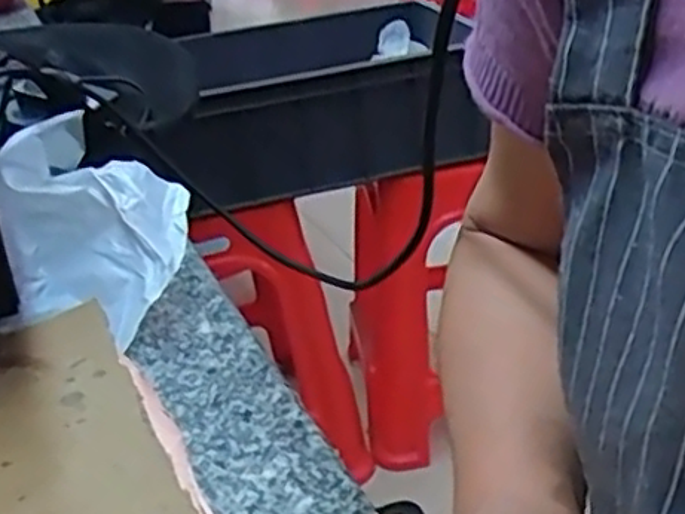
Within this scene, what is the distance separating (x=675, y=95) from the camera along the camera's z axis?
0.218 m

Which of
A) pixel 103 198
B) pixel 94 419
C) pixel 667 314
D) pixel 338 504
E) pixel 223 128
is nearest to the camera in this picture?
pixel 667 314

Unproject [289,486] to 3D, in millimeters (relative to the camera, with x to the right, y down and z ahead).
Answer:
(-21, 91, 354)

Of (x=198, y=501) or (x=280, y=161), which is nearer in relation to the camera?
(x=198, y=501)

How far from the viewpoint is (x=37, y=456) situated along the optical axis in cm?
38.0

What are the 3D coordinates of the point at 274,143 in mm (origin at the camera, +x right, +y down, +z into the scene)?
(-97, -161, 1270)

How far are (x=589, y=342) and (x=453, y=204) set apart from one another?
3.882ft

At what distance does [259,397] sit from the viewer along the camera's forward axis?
16.14 inches

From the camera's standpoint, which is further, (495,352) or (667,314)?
(495,352)

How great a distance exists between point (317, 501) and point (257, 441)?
4.7 cm

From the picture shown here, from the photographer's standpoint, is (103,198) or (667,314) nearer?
(667,314)

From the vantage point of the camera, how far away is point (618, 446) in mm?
222

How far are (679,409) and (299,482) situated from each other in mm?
193

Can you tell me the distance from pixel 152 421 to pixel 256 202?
2.782 ft

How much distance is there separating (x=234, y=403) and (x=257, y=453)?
1.61 inches

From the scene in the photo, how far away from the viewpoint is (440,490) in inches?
57.90

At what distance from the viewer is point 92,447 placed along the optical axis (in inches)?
15.17

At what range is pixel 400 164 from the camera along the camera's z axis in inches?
55.08

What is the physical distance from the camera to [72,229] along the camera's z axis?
1.696 feet

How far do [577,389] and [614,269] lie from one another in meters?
0.037

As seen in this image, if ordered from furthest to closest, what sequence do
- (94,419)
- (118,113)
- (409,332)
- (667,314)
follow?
(409,332)
(118,113)
(94,419)
(667,314)

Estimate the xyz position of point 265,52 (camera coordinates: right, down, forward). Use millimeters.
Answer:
(-114, -301, 1325)

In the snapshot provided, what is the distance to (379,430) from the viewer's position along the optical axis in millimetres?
1501
